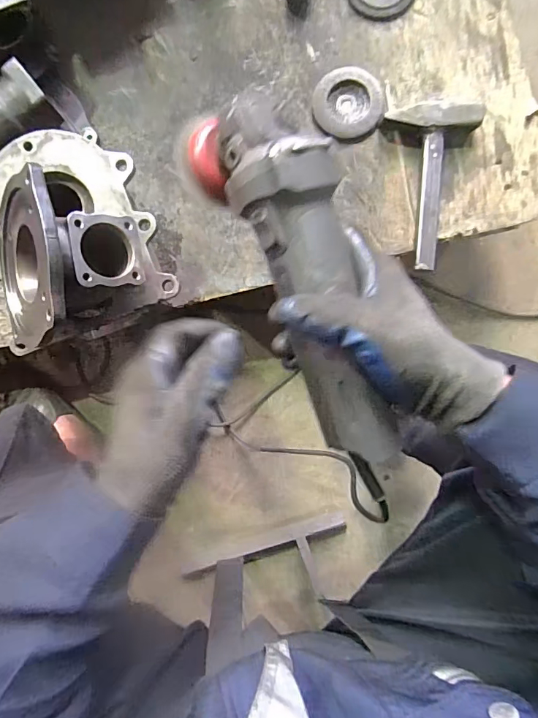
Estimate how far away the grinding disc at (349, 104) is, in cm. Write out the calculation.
Edge pixels: (348, 66), (348, 143)
True size ≈ 10.8 cm
Size in pixels = 143 − 66 = 77 px
Focal length ≈ 460 px
Depth = focal length × true size ÷ size in pixels = 460 × 10.8 ÷ 77 = 64.5 cm
